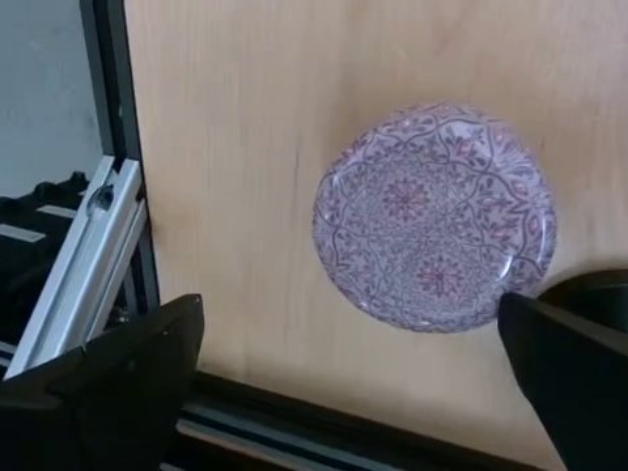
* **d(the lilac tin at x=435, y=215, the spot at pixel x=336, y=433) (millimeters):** 132
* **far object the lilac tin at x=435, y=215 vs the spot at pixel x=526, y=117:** spot at pixel x=526, y=117
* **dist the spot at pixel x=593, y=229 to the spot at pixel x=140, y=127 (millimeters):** 165
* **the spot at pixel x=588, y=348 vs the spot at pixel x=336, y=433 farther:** spot at pixel x=336, y=433
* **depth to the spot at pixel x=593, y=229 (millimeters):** 131
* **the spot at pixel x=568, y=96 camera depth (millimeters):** 120
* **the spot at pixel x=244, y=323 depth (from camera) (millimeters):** 192
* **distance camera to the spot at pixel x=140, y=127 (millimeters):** 168
